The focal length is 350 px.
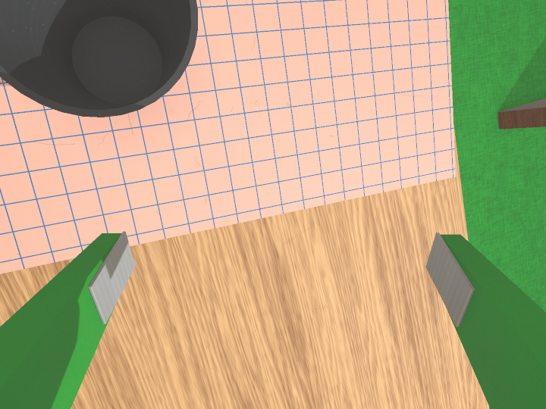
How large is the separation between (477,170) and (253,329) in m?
1.443

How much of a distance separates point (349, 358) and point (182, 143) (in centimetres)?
23.9

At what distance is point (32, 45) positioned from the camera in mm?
173

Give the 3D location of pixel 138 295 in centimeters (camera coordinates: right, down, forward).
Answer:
(-9.9, 6.7, 26.0)

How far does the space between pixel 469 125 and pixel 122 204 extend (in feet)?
4.832

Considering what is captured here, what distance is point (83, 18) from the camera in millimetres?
214

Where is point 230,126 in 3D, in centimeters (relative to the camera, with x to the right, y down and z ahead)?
(-3.1, -5.8, 26.0)

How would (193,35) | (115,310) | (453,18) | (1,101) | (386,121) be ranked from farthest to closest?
(453,18), (386,121), (115,310), (1,101), (193,35)

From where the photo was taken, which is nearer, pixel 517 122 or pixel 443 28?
pixel 443 28

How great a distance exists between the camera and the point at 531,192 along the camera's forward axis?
5.043 ft

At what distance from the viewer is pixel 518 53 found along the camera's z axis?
1.403 metres

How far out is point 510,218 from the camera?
1525 millimetres

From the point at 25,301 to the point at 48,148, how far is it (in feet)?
0.345

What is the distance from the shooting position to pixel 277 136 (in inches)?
10.67

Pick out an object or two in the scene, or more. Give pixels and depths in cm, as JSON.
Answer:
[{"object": "cup", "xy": [95, 51], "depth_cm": 22.5}]

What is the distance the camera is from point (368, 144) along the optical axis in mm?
294

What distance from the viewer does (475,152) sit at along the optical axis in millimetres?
1418

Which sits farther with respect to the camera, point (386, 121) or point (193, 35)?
point (386, 121)
